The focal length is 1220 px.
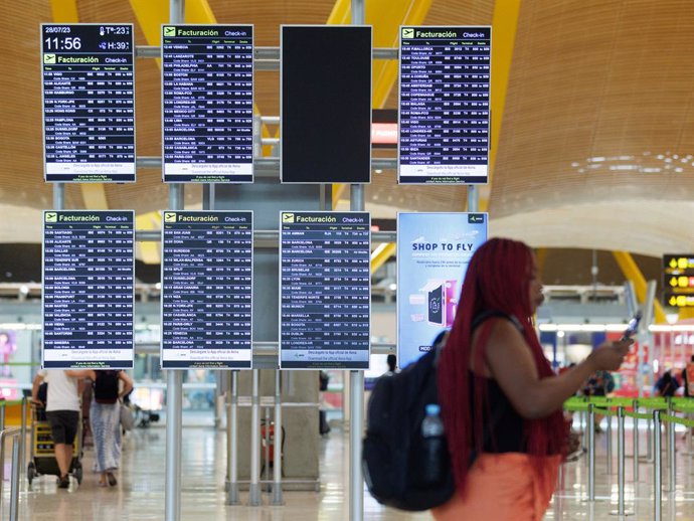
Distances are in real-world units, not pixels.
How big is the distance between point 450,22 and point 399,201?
8726mm

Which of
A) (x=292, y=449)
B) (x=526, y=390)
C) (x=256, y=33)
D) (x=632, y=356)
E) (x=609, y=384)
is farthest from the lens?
(x=632, y=356)

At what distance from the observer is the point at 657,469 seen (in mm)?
9750

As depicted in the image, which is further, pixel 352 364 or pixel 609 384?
pixel 609 384

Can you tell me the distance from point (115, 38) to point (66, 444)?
8.38 metres

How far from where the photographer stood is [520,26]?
71.6ft

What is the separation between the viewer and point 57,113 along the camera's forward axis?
6.73 metres

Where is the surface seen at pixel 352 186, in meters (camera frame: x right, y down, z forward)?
(0.03, -0.41, 6.87)

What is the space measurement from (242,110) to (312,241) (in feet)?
2.68

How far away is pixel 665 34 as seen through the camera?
2181 centimetres

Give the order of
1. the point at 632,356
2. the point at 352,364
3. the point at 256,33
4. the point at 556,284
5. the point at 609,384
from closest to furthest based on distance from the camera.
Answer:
the point at 352,364 → the point at 256,33 → the point at 609,384 → the point at 632,356 → the point at 556,284

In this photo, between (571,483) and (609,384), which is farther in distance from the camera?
(609,384)

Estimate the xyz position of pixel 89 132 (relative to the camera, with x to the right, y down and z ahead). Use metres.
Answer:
(-1.41, -0.70, 6.70)

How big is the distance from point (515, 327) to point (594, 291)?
1719 inches

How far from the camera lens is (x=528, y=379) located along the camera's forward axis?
11.3ft

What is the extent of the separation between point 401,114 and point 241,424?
715cm

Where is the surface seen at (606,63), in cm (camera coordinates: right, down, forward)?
(484, -366, 2278)

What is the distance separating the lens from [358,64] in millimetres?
6664

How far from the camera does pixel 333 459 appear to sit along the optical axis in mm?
18906

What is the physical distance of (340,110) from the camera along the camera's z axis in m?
6.65

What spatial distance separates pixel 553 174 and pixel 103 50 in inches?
830

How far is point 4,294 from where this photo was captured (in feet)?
144

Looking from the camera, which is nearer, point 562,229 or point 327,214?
point 327,214
